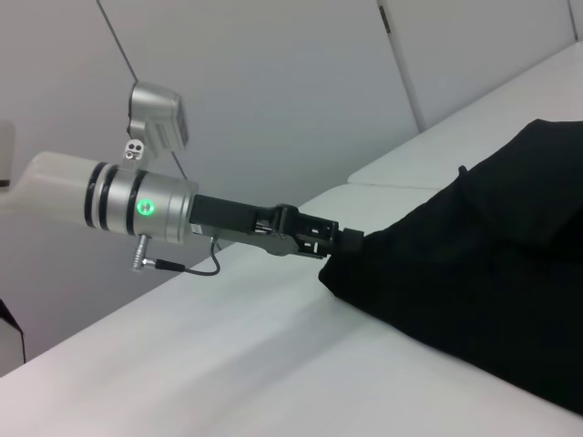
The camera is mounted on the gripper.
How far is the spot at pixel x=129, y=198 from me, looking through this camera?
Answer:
approximately 41.2 cm
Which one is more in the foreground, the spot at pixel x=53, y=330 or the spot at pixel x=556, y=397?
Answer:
the spot at pixel x=556, y=397
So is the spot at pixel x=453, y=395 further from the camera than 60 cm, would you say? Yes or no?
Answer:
no
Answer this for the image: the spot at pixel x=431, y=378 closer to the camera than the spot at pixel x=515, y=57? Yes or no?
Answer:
yes
